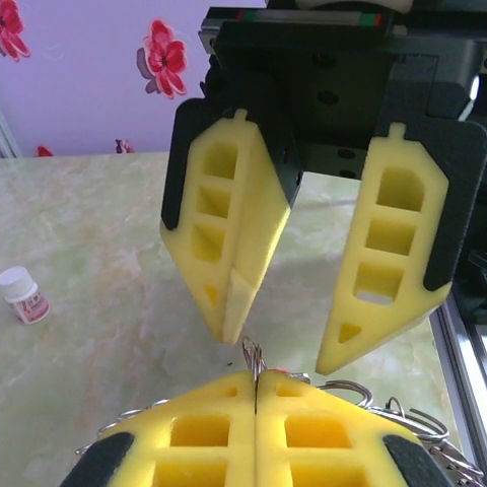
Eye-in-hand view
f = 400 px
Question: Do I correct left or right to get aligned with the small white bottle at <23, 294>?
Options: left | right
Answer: left

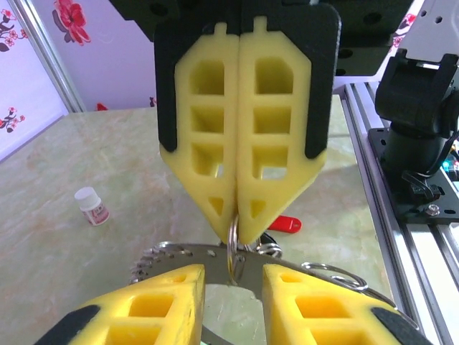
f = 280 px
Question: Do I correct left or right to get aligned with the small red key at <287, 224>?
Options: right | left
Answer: right

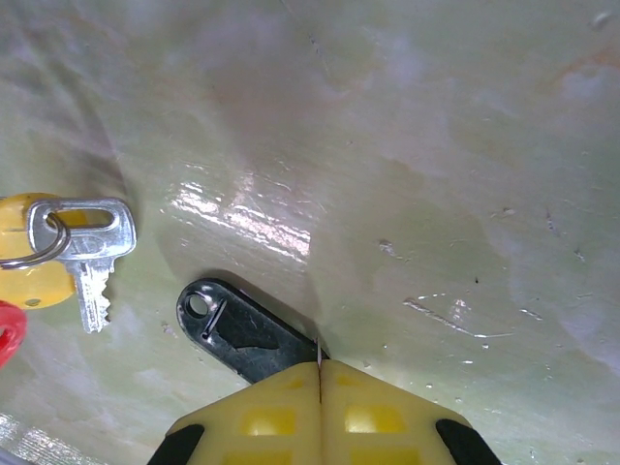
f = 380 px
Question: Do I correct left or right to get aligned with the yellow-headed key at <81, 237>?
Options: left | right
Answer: left

